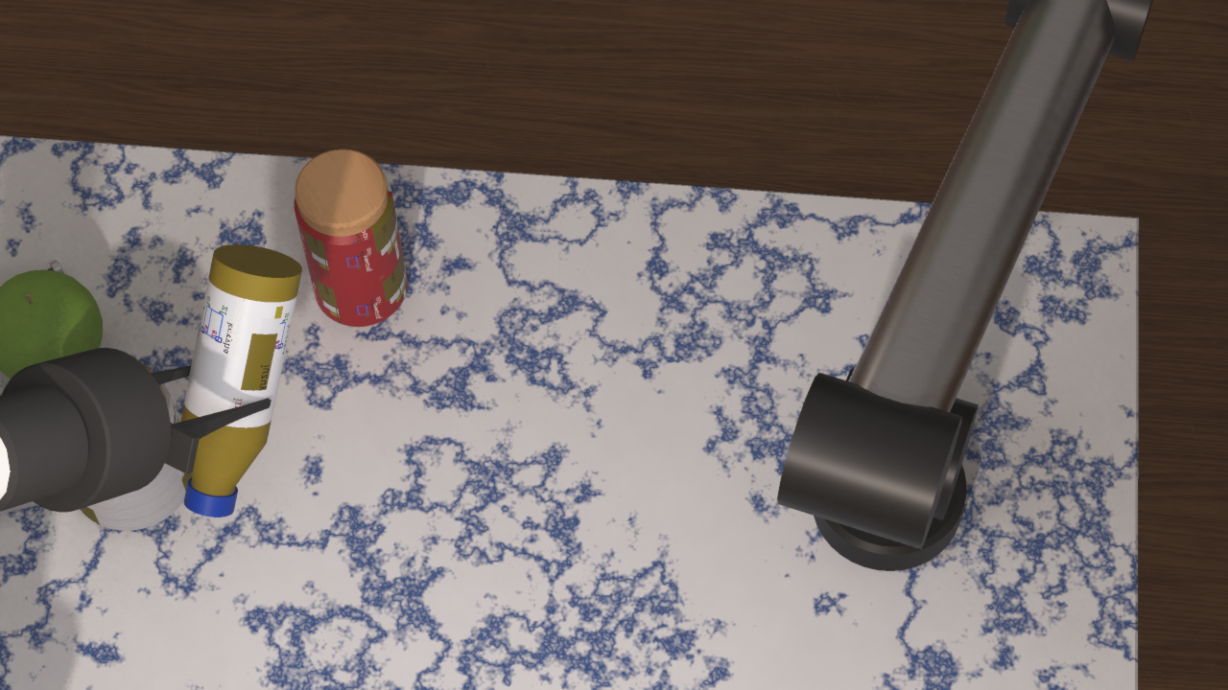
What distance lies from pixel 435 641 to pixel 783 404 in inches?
11.24

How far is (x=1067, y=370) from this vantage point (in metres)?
1.799

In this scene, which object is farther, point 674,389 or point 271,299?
point 674,389

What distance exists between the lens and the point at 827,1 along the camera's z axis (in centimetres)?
270.5

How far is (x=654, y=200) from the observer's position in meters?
1.865

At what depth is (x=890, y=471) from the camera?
1.417 meters

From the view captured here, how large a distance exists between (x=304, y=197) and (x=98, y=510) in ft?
0.802

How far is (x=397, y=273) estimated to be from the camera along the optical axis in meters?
1.788

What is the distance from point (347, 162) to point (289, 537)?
0.823 ft

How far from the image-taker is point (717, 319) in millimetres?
1820

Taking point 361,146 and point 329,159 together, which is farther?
point 361,146

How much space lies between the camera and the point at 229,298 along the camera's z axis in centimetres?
150.1

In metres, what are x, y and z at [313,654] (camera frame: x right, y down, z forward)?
(-0.194, 0.200, 1.712)

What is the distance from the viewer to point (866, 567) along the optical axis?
173.0 centimetres

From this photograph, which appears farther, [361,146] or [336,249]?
[361,146]

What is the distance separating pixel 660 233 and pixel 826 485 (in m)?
0.459

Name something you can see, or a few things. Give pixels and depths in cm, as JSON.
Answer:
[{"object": "jar", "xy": [350, 238], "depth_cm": 171.3}]

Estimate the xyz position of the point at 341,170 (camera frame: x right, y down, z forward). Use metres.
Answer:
(-0.177, -0.113, 1.717)
